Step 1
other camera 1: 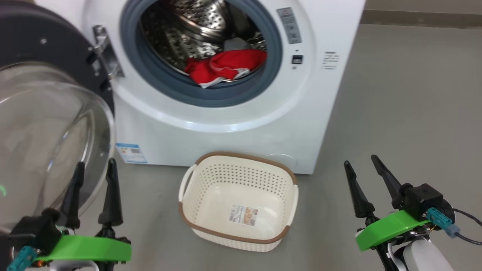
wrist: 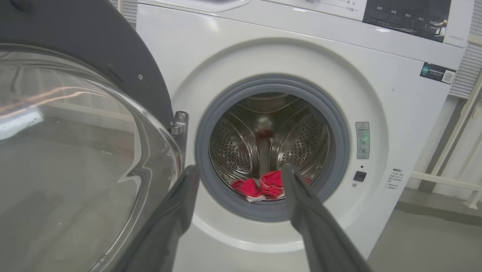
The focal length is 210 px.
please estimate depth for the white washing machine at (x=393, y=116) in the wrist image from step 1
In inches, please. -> 15.2 in
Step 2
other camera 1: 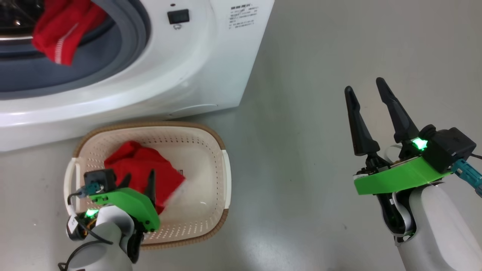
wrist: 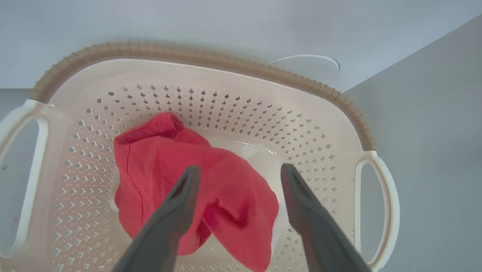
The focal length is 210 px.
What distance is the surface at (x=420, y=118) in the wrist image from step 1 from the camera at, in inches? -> 15.2 in
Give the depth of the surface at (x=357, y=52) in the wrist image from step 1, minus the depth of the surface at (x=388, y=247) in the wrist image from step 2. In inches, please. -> 8.4 in
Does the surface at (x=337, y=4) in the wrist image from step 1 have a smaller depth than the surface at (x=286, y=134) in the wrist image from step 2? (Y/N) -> N
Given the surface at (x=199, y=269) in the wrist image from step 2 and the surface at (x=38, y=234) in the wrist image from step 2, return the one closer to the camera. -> the surface at (x=38, y=234) in the wrist image from step 2
